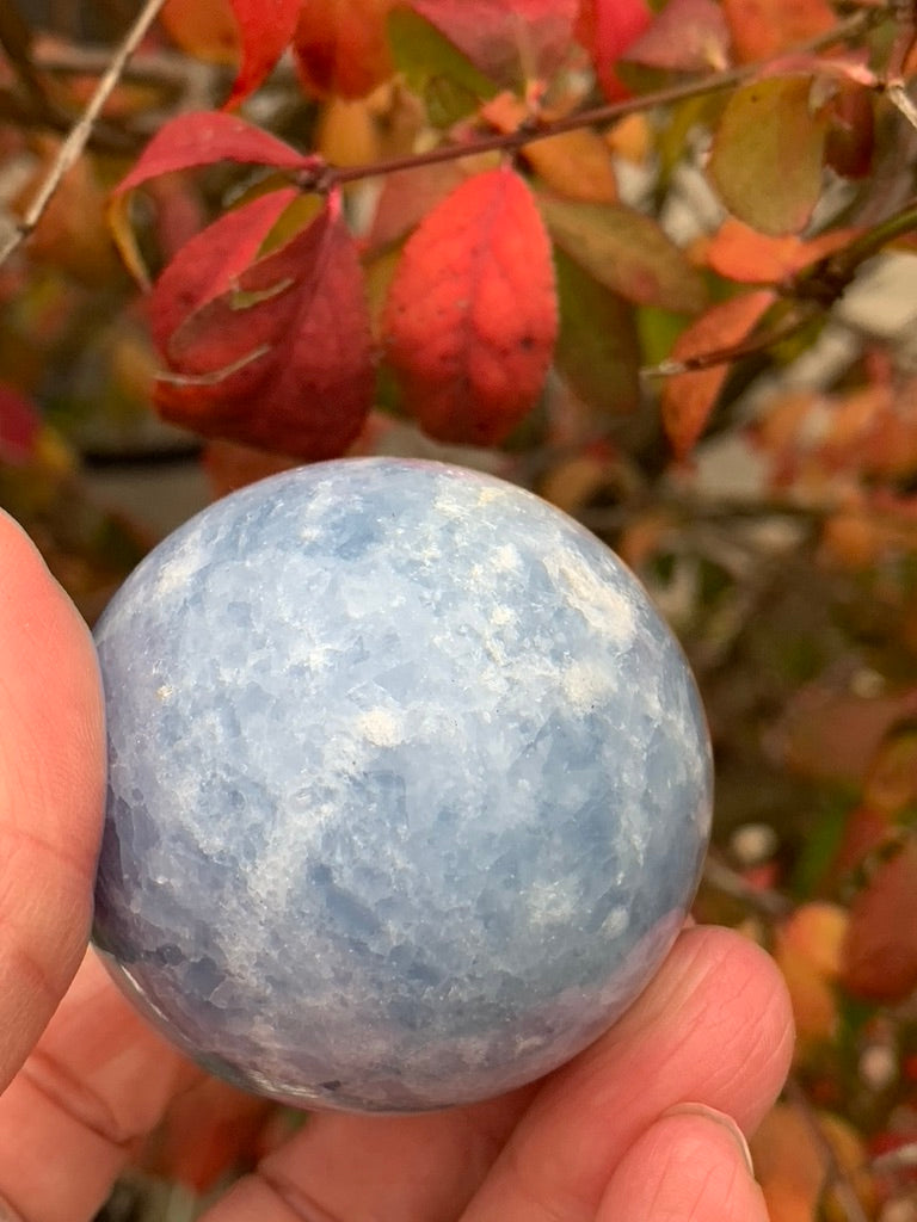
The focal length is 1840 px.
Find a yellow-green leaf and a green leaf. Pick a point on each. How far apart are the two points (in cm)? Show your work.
Yellow-green leaf: pixel (625, 253), depth ≈ 20.9 cm
Green leaf: pixel (596, 340), depth ≈ 22.3 cm
Offset in the image plane ≈ 0.8 cm
Depth offset = 22.3 − 20.9 = 1.4 cm
Straight-line distance = √(offset in the image plane² + depth offset²) = √(0.8² + 1.4²) = 1.6 cm
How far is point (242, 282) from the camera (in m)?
0.19
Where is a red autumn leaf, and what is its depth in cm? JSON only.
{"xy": [473, 310], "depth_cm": 19.9}
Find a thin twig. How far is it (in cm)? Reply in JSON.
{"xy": [598, 115], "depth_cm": 19.4}
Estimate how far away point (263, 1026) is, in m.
0.18
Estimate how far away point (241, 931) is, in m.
0.18
